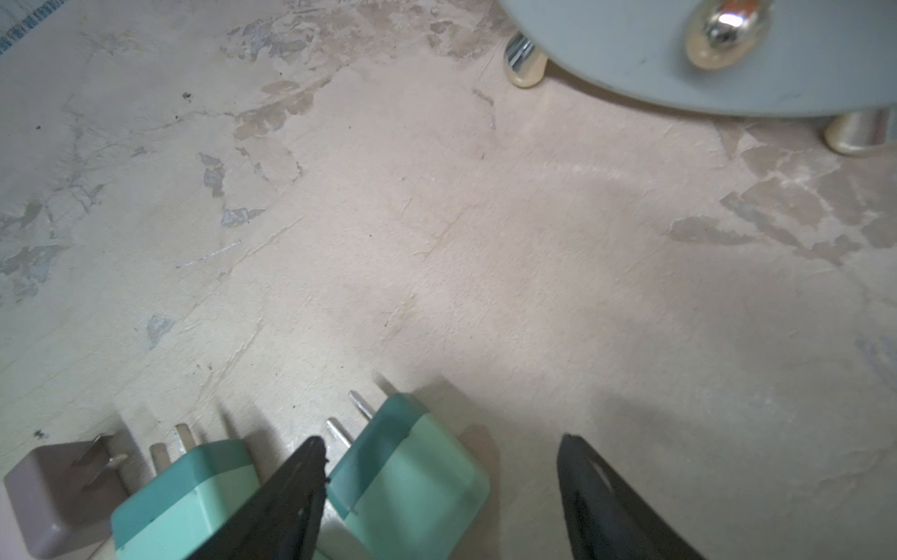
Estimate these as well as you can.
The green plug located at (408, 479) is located 1.6 centimetres from the end effector's fingertips.
